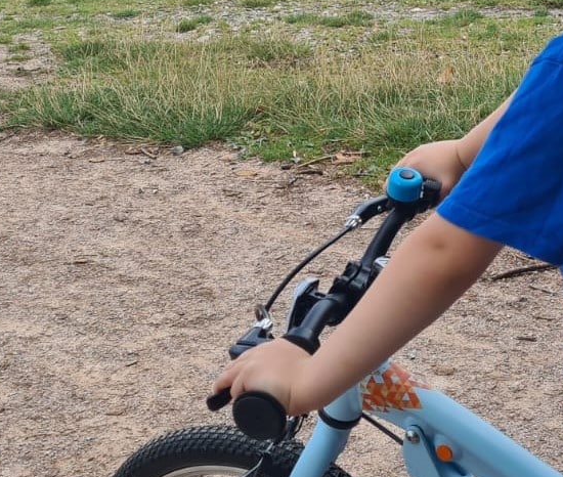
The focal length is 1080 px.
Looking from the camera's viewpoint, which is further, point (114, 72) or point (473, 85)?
point (114, 72)

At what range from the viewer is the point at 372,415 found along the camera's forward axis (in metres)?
1.95

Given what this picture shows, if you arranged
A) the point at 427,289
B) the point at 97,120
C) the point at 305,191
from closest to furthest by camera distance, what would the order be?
the point at 427,289, the point at 305,191, the point at 97,120

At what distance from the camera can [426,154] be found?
1874 mm

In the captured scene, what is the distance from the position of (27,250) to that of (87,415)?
4.72 ft

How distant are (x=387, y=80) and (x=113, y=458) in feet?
11.4

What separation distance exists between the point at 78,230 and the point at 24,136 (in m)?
1.50

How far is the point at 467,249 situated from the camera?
1.37 metres

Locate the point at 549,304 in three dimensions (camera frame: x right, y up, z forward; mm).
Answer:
(994, -243, 4070)

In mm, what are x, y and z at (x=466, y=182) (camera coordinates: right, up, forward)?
(230, 70, 1349)

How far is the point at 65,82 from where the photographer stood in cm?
684

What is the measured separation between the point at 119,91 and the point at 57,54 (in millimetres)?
1765

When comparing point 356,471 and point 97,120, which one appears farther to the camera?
point 97,120

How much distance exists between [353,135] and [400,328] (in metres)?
4.18

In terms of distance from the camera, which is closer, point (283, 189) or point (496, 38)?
point (283, 189)

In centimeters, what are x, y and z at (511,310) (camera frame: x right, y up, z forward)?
(85, -26, 403)

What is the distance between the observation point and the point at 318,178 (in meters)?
5.31

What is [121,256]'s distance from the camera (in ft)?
15.1

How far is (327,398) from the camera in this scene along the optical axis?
5.02 feet

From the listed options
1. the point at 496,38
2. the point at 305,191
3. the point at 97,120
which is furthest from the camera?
the point at 496,38

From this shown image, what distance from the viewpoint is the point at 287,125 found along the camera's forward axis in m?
5.81

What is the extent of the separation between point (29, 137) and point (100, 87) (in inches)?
23.4

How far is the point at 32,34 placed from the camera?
8.85 m
